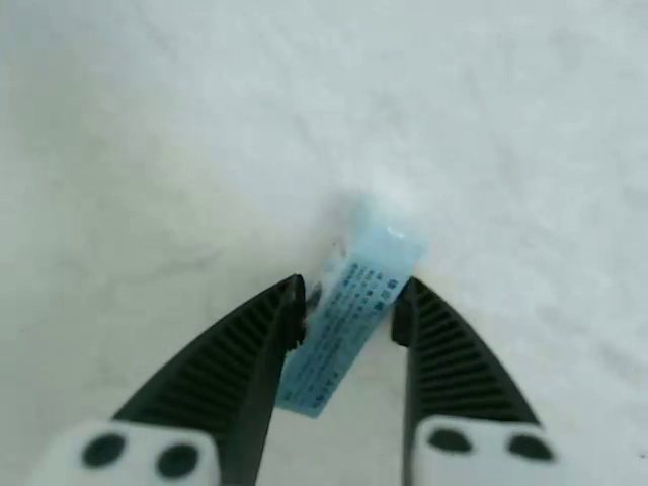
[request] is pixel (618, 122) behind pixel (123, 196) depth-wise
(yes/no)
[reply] No
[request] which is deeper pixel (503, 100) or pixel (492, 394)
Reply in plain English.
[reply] Between pixel (503, 100) and pixel (492, 394), the greater distance from the camera belongs to pixel (503, 100).
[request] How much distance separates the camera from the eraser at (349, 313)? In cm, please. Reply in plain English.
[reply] The eraser at (349, 313) has a depth from the camera of 12.6 cm.
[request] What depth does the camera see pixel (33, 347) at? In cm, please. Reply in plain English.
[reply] The estimated depth of pixel (33, 347) from the camera is 16.9 cm.
